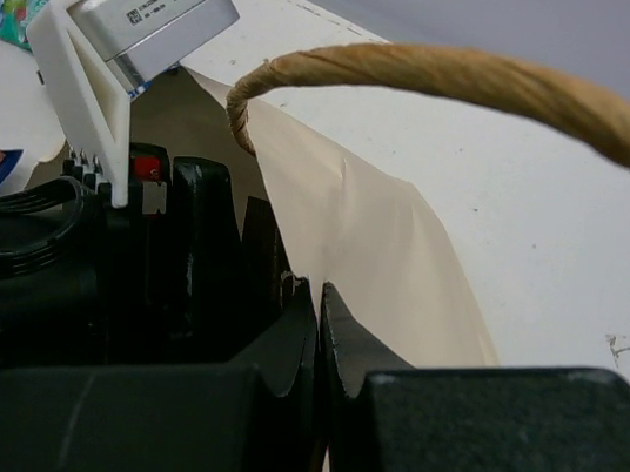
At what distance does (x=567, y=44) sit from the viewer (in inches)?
21.74

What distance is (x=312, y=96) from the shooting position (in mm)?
567

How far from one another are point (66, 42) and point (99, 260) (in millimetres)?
60

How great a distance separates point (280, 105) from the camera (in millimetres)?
555

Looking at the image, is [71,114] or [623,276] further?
[623,276]

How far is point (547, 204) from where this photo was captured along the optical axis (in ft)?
1.785

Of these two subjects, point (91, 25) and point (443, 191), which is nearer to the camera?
point (91, 25)

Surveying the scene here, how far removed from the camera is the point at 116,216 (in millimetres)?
140

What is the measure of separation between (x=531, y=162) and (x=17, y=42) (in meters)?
0.633

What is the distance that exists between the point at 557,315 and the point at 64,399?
1.749 feet

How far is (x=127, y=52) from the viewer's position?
12.5cm

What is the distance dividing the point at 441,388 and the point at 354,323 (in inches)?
2.83

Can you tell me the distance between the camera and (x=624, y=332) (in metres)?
0.485

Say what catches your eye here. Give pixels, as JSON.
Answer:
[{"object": "cord handle", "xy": [467, 72]}]

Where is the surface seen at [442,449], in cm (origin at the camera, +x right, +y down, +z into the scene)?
(0.8, 1.4, 3.0)

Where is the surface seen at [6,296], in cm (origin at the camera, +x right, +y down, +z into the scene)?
(-8.3, 1.6, 12.4)

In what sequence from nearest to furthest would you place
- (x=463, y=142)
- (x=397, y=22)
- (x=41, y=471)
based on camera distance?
(x=41, y=471) < (x=463, y=142) < (x=397, y=22)

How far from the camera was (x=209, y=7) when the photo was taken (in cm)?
13.2
